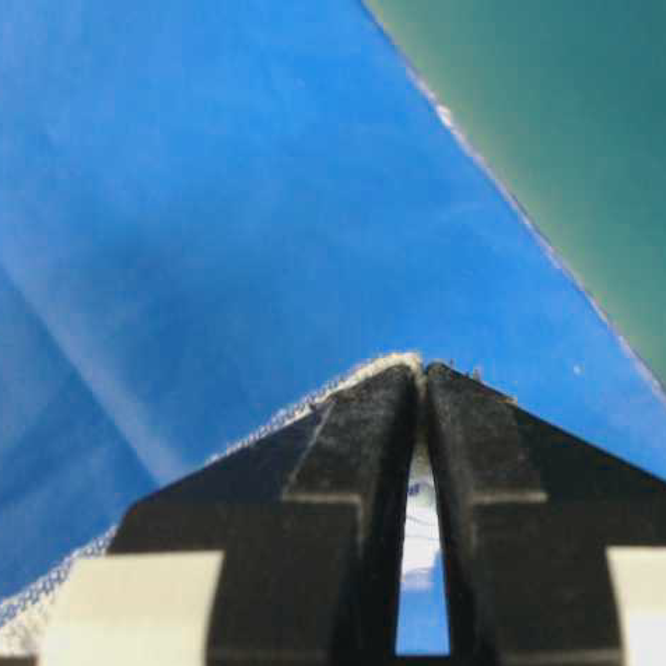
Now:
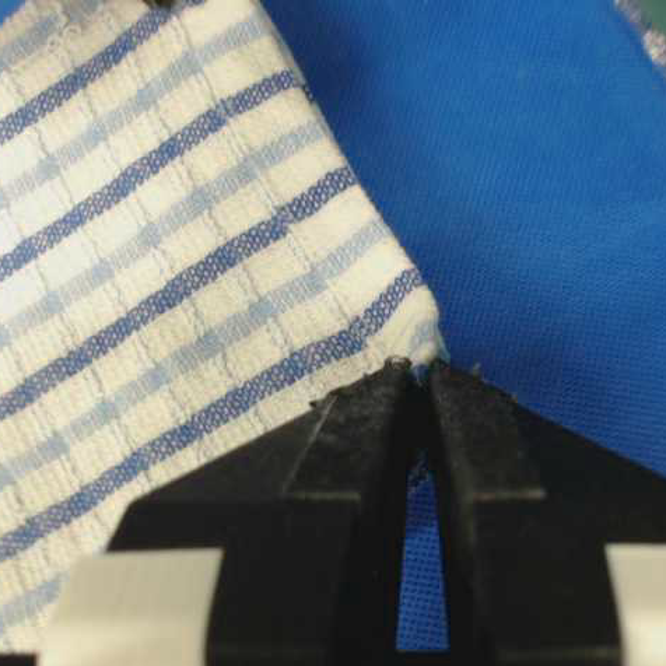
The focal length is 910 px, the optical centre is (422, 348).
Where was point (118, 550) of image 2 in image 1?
on the gripper
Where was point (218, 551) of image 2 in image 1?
on the gripper
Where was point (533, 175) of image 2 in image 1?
[373, 194]
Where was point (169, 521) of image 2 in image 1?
on the gripper
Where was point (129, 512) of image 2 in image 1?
on the gripper
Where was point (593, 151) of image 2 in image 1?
[410, 179]
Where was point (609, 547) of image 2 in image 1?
on the gripper
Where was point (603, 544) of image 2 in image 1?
on the gripper
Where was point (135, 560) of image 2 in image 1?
on the gripper
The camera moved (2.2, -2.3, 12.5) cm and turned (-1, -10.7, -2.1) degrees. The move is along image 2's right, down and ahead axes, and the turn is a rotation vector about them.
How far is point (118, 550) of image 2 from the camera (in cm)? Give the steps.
Same point in image 1: it moves with the camera, so can't triangulate
Depth by eye: about 8.0 cm
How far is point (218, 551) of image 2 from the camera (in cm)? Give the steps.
Same point in image 1: it moves with the camera, so can't triangulate
Depth by eye: about 7.9 cm
